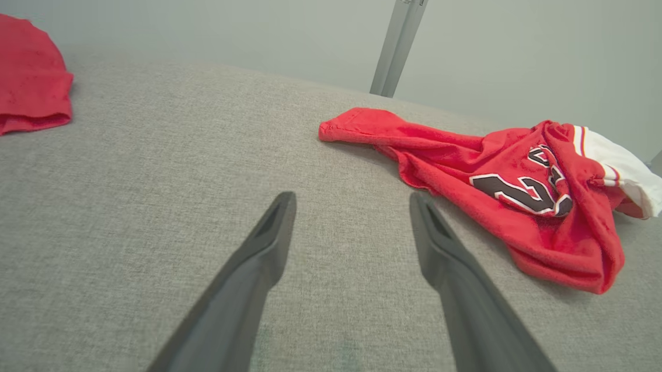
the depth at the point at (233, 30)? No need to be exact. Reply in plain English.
646 mm, roughly.

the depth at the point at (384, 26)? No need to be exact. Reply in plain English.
644 mm, roughly.

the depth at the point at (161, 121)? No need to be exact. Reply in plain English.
258 mm, roughly.

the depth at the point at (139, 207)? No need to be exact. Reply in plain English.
189 mm, roughly.

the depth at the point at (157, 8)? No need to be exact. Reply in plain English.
615 mm, roughly.

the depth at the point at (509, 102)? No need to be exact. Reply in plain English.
773 mm, roughly.

